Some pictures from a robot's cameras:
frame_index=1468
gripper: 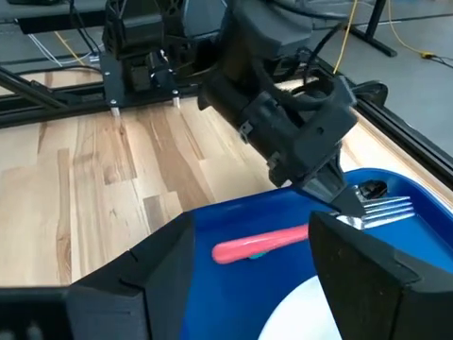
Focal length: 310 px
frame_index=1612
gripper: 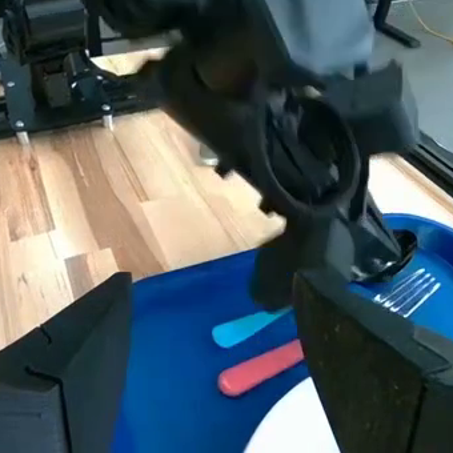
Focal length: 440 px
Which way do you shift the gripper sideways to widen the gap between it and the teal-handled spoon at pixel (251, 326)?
Left.
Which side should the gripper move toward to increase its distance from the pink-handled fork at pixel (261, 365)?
Left.
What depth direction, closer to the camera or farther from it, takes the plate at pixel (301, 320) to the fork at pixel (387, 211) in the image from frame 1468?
Farther.
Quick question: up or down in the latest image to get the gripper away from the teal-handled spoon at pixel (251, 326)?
Up.
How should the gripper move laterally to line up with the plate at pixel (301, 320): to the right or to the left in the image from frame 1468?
Right.
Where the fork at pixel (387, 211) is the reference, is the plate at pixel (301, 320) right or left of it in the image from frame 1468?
Left.
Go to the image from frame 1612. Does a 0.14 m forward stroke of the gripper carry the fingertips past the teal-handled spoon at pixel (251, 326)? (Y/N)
N.
